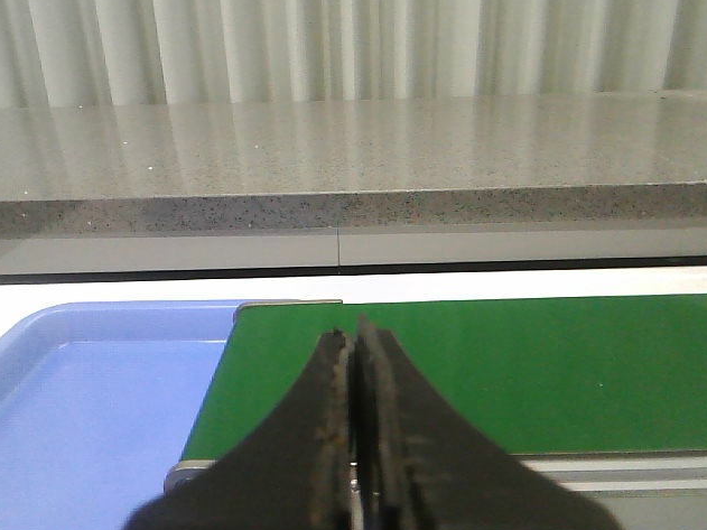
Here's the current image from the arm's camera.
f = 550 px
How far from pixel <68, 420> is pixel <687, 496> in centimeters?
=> Roughly 39.1 centimeters.
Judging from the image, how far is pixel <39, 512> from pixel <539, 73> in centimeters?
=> Roughly 100.1 centimeters.
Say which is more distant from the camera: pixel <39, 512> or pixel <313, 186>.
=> Pixel <313, 186>.
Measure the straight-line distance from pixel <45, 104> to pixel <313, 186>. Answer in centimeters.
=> Roughly 76.5 centimeters.
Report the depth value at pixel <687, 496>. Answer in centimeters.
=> Roughly 28.0 centimeters.
